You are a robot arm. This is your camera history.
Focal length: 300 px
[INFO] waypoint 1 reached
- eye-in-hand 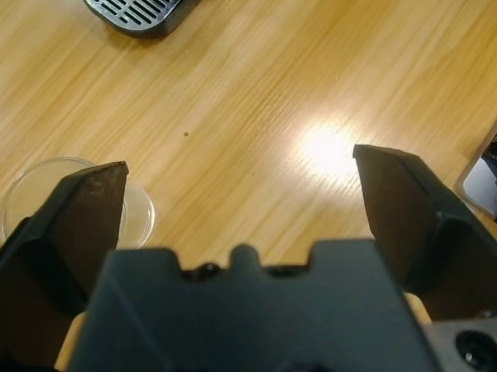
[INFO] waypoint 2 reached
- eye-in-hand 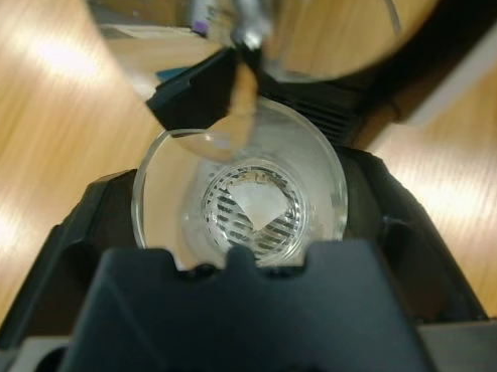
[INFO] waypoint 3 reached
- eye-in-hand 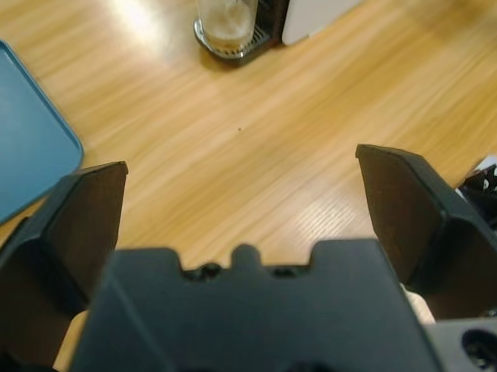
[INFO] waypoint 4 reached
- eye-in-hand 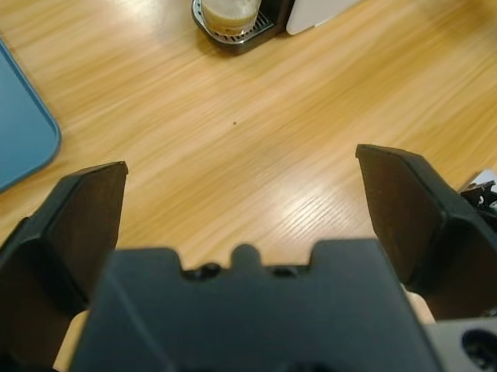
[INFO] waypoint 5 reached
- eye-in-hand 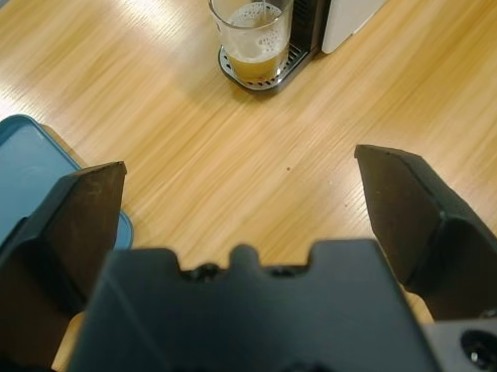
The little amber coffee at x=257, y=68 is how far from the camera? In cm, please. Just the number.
29.2

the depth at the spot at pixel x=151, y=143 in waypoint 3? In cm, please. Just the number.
34.7

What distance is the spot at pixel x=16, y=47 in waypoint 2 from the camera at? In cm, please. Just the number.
25.8

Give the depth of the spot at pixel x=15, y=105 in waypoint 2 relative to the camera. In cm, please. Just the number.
24.7

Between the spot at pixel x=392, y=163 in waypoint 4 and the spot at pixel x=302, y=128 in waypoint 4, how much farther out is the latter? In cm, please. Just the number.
25.3

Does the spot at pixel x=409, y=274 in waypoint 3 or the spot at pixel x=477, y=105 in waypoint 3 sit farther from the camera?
spot at pixel x=477, y=105 in waypoint 3

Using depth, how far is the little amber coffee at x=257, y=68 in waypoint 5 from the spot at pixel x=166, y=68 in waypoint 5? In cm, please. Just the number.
13.4

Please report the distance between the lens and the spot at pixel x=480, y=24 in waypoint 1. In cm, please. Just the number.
29.2

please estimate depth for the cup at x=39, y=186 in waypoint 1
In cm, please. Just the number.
24.5

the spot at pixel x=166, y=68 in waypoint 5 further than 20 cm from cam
yes

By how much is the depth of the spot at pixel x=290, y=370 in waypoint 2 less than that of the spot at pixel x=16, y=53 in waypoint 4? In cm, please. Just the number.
27.7

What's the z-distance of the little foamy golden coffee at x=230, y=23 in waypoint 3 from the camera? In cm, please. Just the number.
33.0

